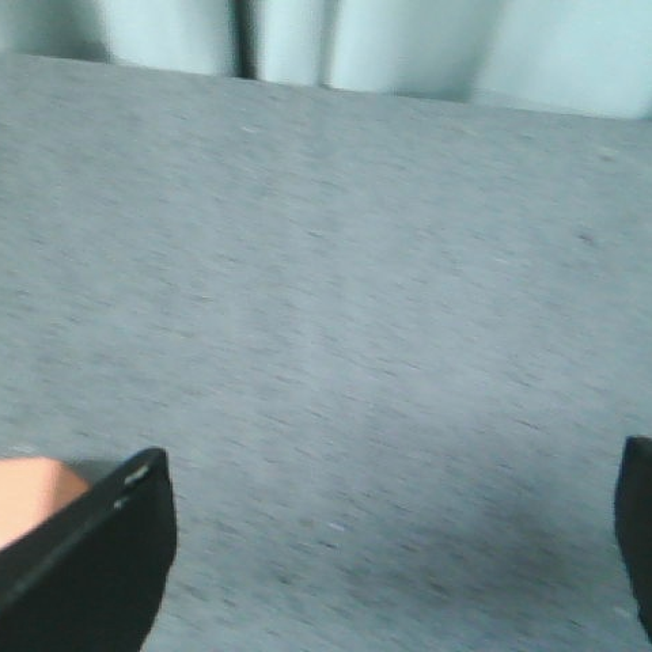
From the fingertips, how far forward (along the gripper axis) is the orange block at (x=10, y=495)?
4.8 inches
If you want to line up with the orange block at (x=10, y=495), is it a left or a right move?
Left
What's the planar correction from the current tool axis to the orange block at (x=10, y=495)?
6.0 inches to the left, 3.5 inches down
